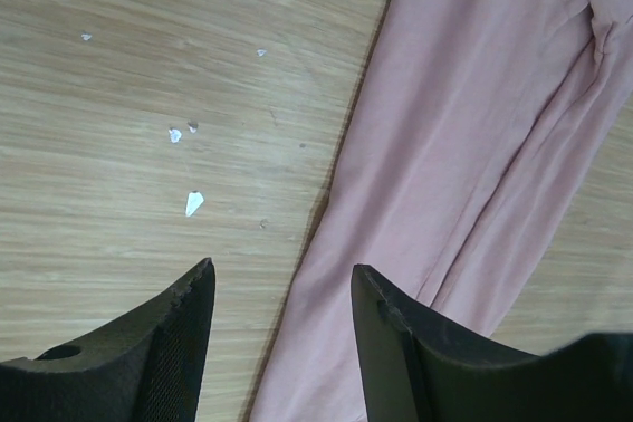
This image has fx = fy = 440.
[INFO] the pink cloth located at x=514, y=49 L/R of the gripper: Right.
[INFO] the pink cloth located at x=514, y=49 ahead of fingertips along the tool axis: 6.9 inches.
